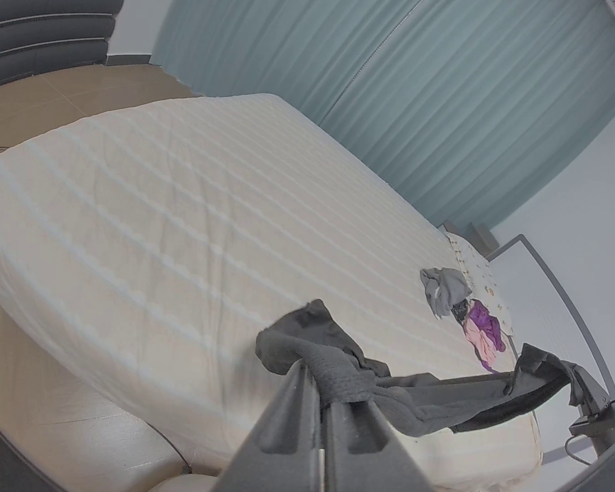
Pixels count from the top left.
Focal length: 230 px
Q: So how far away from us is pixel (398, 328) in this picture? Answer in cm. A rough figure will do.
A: Measured from the camera, pixel (398, 328) is 56 centimeters away.
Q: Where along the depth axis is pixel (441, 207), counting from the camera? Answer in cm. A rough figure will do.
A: In camera coordinates, pixel (441, 207) has a depth of 175 centimeters.
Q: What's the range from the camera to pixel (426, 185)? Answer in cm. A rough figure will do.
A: The camera is separated from pixel (426, 185) by 168 centimeters.
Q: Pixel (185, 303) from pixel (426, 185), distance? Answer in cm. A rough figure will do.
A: Measured point to point, pixel (185, 303) and pixel (426, 185) are 184 centimeters apart.
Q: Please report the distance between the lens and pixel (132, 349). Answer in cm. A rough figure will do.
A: From the viewpoint of this photo, pixel (132, 349) is 24 centimeters away.
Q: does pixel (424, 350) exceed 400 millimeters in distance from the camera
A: Yes
